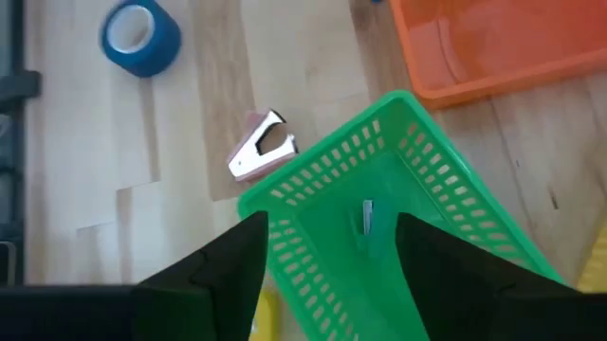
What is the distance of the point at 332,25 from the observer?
237mm

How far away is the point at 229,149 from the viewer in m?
0.241

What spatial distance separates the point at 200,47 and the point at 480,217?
0.804 feet

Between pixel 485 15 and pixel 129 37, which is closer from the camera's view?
pixel 485 15

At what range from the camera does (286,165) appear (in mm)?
169

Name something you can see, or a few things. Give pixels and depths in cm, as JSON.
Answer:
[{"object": "pink-and-white stapler remover", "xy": [248, 159], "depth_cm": 22.3}, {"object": "green bin", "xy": [379, 218], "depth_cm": 20.6}]

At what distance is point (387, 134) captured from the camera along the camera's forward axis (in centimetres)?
19.1

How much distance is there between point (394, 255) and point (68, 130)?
303 millimetres

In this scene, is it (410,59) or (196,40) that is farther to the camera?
(196,40)

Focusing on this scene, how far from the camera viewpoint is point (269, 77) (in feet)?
0.796

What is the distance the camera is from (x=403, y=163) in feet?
0.680

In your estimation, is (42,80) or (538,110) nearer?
(538,110)

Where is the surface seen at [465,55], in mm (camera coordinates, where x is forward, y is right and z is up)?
(209, 110, 80)

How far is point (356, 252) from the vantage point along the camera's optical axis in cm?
20.6

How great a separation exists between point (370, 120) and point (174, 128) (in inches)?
6.68

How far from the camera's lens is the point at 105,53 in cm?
25.3

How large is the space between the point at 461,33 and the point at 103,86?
301 millimetres

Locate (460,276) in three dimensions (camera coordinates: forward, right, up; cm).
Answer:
(6.8, 3.4, -2.3)
